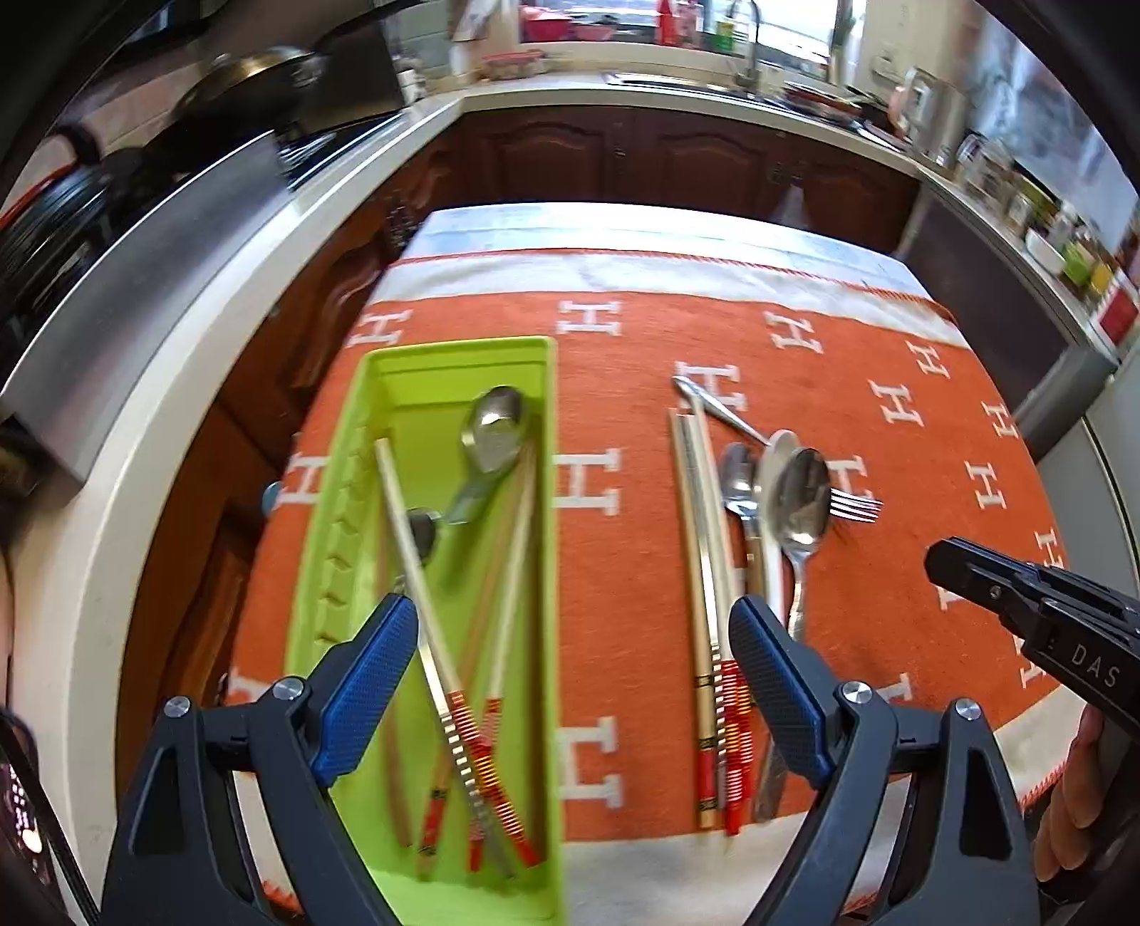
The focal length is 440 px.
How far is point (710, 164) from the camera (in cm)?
73.7
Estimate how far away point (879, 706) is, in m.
0.061
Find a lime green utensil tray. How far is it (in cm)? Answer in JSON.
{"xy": [413, 397], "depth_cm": 27.2}
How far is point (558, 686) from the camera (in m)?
0.192
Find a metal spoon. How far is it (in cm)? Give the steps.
Location: (492, 432)
Endpoints: (465, 452), (514, 462)
Size in the image = sqrt((514 - 465)**2 + (462 - 452)**2) = 50 px
True size ~ 2.9 cm
Distance from the camera = focal length * true size / size in the image = 440 * 2.9 / 50 = 25.5 cm
